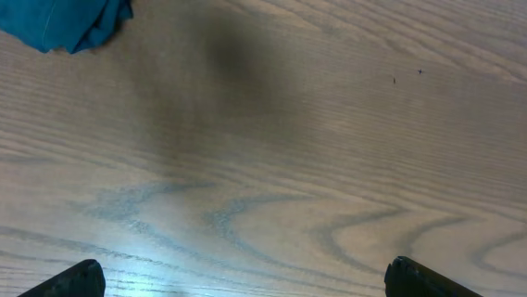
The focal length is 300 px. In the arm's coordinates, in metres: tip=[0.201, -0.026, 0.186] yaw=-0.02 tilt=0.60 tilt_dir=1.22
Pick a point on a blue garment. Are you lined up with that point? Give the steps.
Blue garment: pixel (73, 24)
Going straight down, the gripper lands at: (200, 224)
Error right in the picture: about -0.110 m
Error up in the picture: about 0.166 m
Picture right, in the arm's axes = (cos(yaw), sin(yaw)) = (cos(-0.02), sin(-0.02)) = (1.000, -0.020)
Picture up, in the arm's axes = (-sin(yaw), cos(yaw)) = (0.020, 1.000)
Move = error right * picture right + error up * picture up = -0.110 * (1.000, -0.020) + 0.166 * (0.020, 1.000) = (-0.107, 0.168) m
Goal = tip + move = (0.201, -0.026) + (-0.107, 0.168) = (0.094, 0.142) m
Length of the move = sqrt((-0.107)^2 + 0.168^2) = 0.199 m
Lined up (within 0.02 m)? 0.199 >= 0.02, so no
